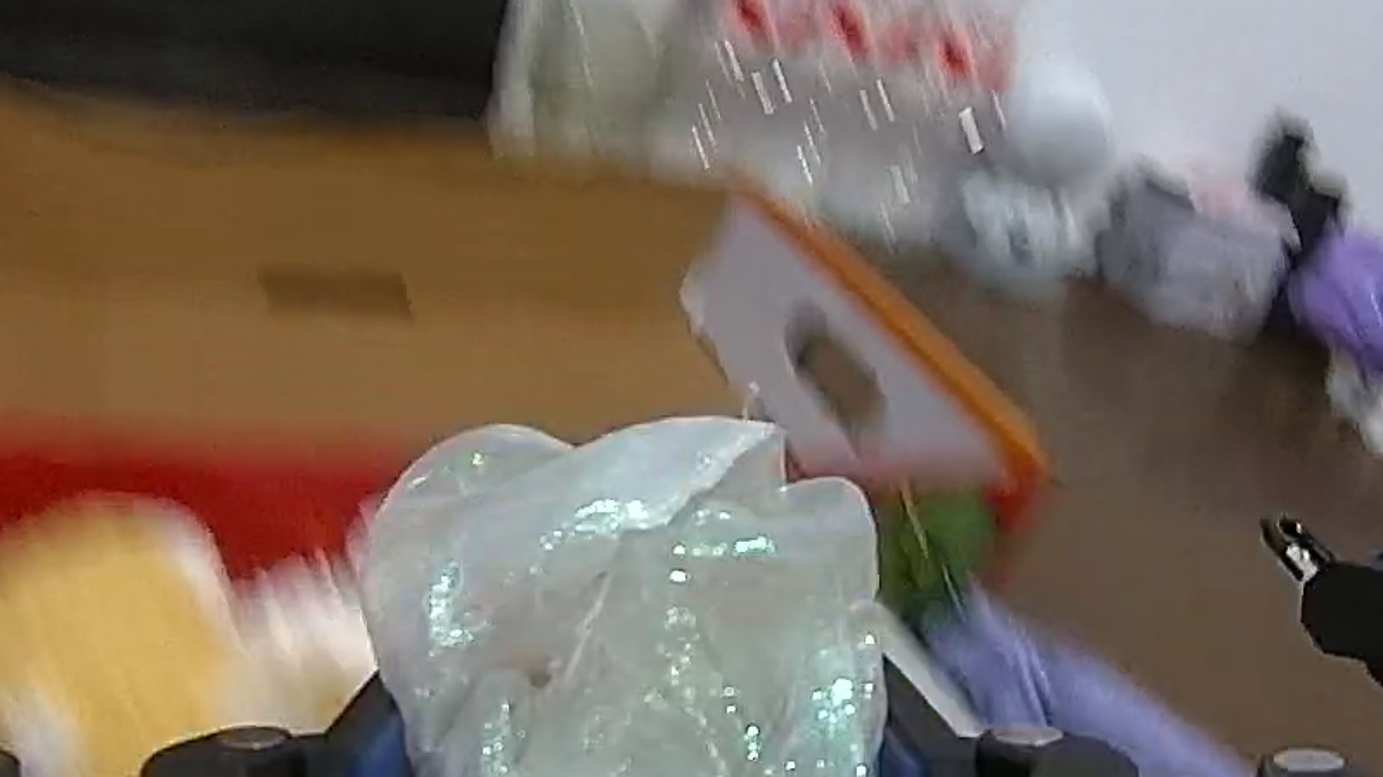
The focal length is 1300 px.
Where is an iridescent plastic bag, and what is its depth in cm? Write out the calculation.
Pixel: (627, 644)
Edges: (410, 739), (880, 717)
Apparent span = √((880 - 410)² + (739 - 717)²) = 471 px
True span ≈ 4.6 cm
Depth = focal length · true span / apparent span = 1300 · 4.6 / 471 = 12.7 cm
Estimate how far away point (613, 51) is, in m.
0.69
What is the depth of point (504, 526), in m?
0.14
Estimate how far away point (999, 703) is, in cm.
33.9
